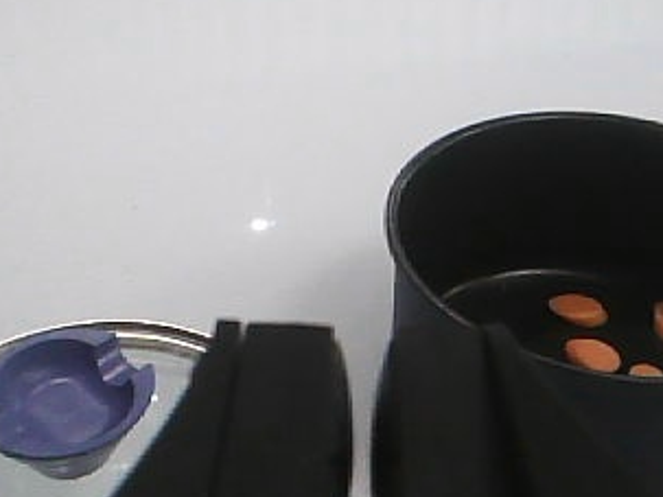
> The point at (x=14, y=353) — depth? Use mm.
About 395 mm from the camera.
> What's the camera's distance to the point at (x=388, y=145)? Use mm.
Approximately 620 mm.
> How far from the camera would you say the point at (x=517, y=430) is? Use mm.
Close to 90 mm.
